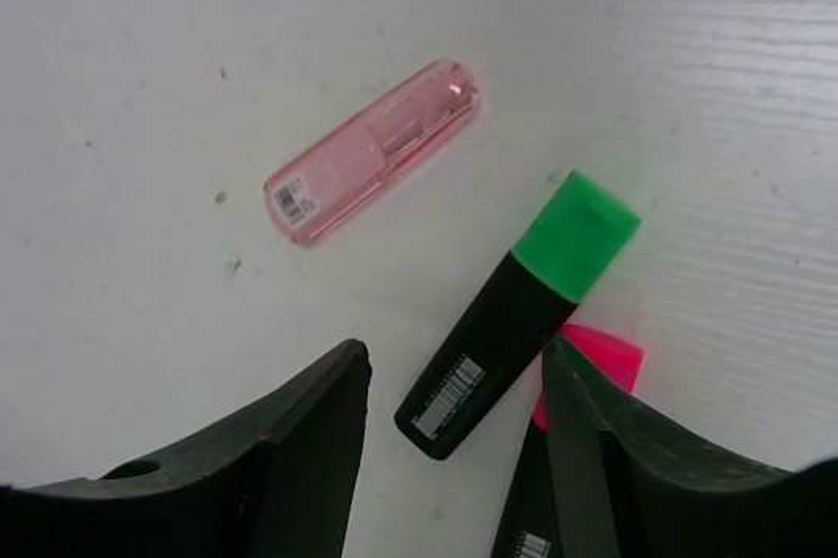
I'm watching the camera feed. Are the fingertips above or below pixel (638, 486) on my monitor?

Above.

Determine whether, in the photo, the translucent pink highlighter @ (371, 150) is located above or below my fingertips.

Above.

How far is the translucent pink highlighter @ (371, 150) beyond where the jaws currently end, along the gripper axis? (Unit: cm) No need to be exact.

8 centimeters.

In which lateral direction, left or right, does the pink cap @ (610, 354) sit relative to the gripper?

Right.

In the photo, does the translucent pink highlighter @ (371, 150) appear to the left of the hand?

Yes.

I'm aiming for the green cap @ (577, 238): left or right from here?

Right.

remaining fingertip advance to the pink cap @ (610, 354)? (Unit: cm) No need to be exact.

2 centimeters.

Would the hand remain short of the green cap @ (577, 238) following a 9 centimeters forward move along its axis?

No.

